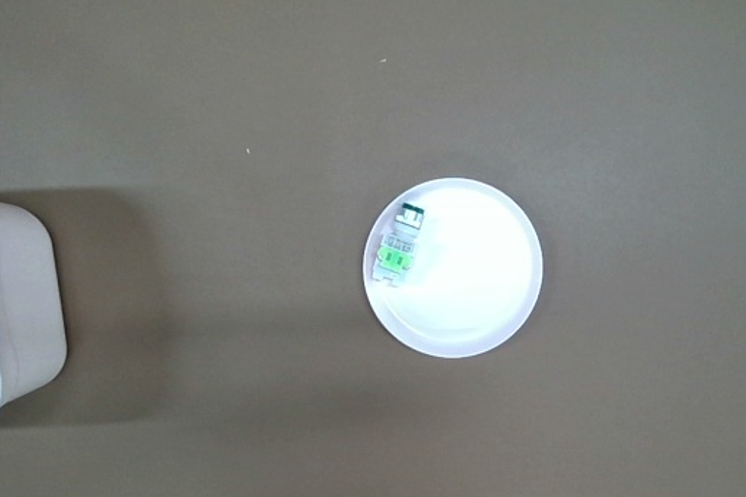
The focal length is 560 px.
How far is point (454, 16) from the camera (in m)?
0.555
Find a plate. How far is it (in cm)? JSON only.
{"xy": [467, 292], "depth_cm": 59.3}
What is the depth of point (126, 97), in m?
0.574
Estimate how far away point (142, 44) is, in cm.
56.6
